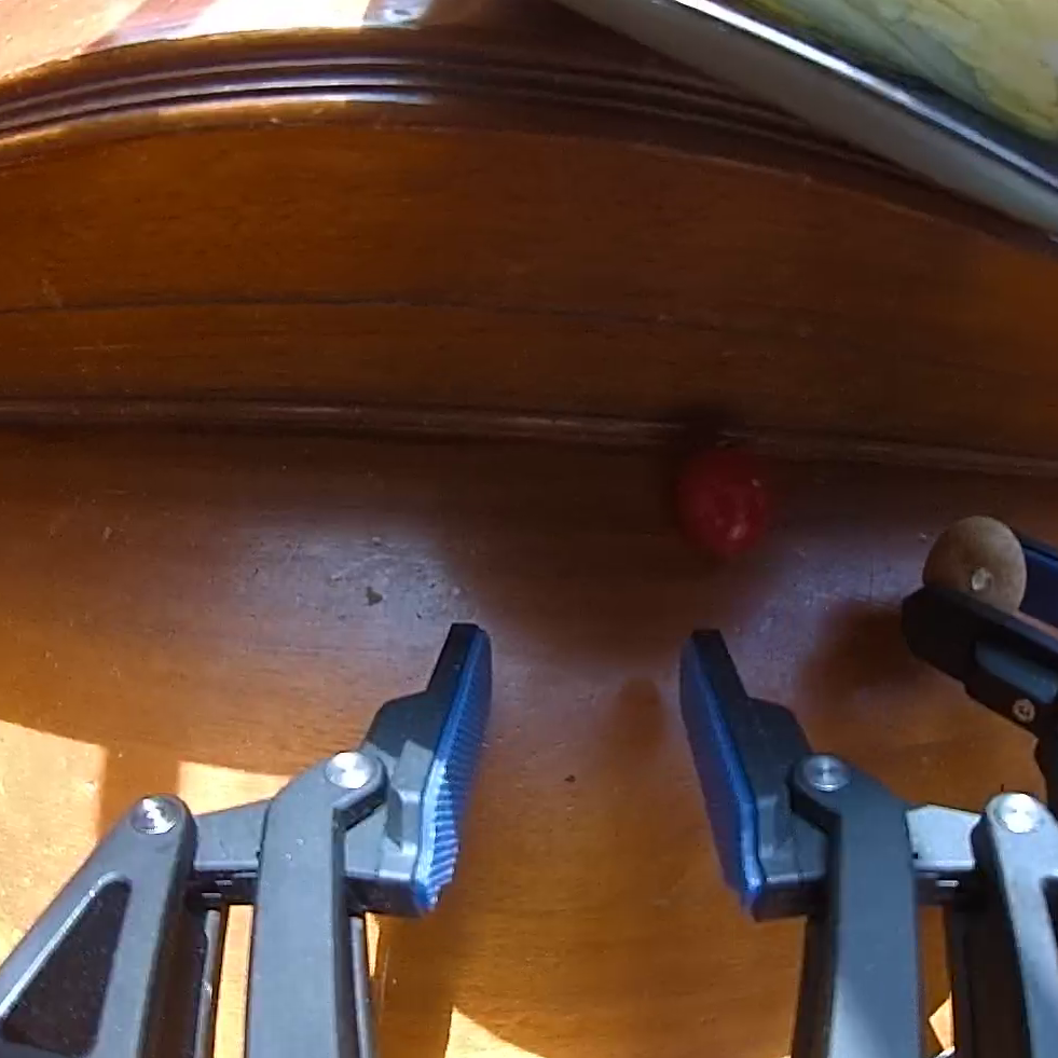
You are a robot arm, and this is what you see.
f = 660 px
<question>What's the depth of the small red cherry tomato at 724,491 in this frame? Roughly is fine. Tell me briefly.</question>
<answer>Maybe 6 in.</answer>
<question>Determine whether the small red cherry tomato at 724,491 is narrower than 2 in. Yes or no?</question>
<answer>yes</answer>
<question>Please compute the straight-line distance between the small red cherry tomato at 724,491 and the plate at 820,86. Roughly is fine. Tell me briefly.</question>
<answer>approx 4 in</answer>
